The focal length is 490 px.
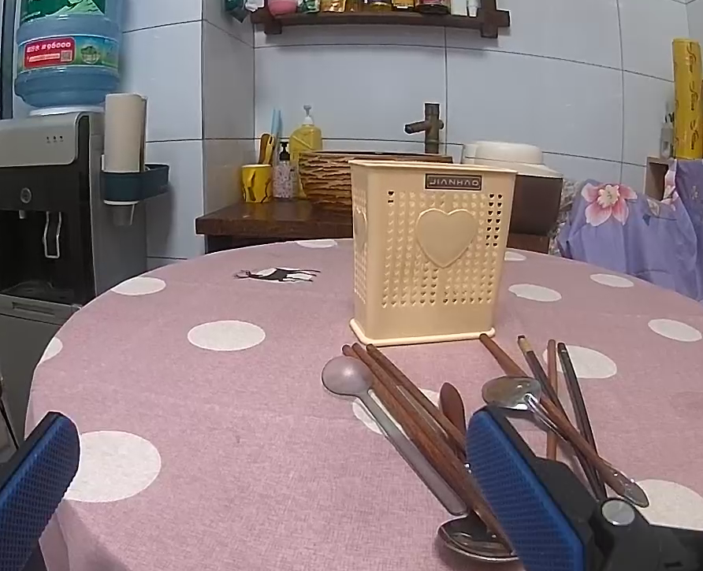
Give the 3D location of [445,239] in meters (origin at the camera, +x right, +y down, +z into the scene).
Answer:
(0.080, -0.038, 0.402)

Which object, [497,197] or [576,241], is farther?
[576,241]

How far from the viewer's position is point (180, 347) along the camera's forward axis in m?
0.392

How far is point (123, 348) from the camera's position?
15.00 inches

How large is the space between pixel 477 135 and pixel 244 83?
27.95 inches

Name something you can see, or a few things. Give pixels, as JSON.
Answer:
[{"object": "water dispenser", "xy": [51, 219]}]

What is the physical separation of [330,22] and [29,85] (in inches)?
33.98

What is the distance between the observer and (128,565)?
0.169 metres

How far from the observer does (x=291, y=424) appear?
295 millimetres

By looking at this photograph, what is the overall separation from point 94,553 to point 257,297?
1.236 feet

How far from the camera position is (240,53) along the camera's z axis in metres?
1.256

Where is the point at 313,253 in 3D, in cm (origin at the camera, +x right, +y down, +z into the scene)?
(-5.8, -4.8, 74.3)

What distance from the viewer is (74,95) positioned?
87.3 centimetres

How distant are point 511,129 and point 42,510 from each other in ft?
4.897

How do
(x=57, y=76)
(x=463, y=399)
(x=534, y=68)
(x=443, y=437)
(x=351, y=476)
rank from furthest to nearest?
(x=534, y=68)
(x=57, y=76)
(x=463, y=399)
(x=443, y=437)
(x=351, y=476)

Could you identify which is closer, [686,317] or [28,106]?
[686,317]

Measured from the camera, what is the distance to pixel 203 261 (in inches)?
26.54

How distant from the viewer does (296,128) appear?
1.422m
